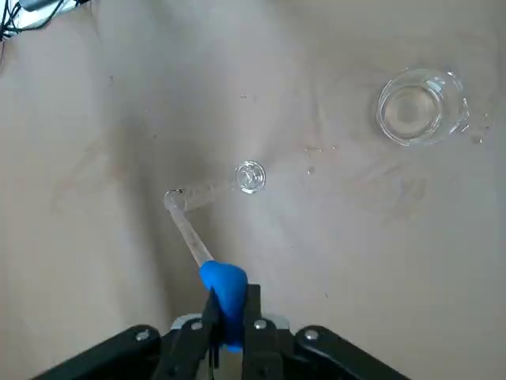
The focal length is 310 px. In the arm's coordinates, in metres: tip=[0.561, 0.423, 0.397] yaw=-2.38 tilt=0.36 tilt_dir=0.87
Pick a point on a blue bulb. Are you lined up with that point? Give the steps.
Blue bulb: pixel (223, 283)
Where the gripper would land: (330, 189)
Gap right in the picture ≈ 0.000 m
Gap up in the picture ≈ 0.016 m (measured in the arm's xy plane; from this camera angle, the point appears below the landing spot)
Picture right, in the arm's axes = (cos(yaw), sin(yaw)) = (cos(-2.38), sin(-2.38)) = (-0.724, -0.690)
Picture up, in the arm's axes = (-sin(yaw), cos(yaw)) = (0.690, -0.724)
Move = gap right × picture right + gap up × picture up = 0.000 × (-0.724, -0.690) + 0.016 × (0.690, -0.724) = (0.011, -0.012) m
Target = tip + move = (0.561, 0.423) + (0.011, -0.012) = (0.572, 0.411) m
Length of the move = √(0.011² + (-0.012)²) = 0.016 m
Lined up (within 0.02 m)? 0.016 < 0.02, so yes
